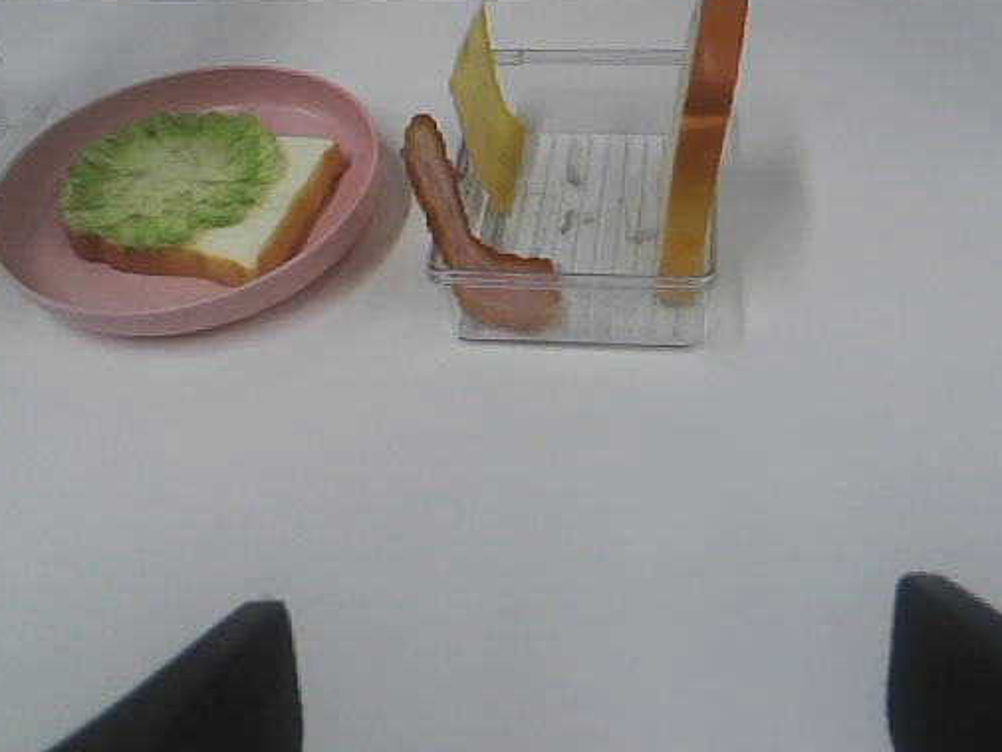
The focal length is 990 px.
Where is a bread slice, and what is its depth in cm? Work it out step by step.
Pixel: (717, 32)
Opposite edges: (677, 119), (726, 128)
Size in the image = √((726 − 677)² + (128 − 119)²) = 50 px
Real size ≈ 2.1 cm
Depth = focal length × real size ÷ size in the image = 990 × 2.1 ÷ 50 = 41.6 cm
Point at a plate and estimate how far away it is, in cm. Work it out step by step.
Pixel: (98, 296)
Opposite edges: (2, 263), (376, 138)
Size in the image = √((376 − 2)² + (263 − 138)²) = 394 px
Real size ≈ 19.9 cm
Depth = focal length × real size ÷ size in the image = 990 × 19.9 ÷ 394 = 50.0 cm
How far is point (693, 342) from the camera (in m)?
0.475
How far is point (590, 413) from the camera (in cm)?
45.3
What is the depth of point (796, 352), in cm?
47.1
